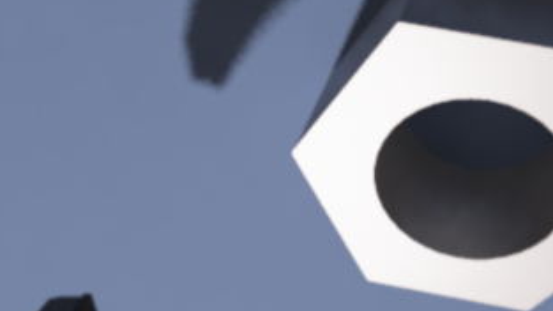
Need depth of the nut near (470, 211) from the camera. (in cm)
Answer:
10.0 cm
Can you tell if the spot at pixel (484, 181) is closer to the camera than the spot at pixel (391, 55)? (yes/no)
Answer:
No
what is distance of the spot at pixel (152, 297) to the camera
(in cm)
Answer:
14.7 cm
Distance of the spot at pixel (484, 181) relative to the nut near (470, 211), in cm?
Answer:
0.8 cm
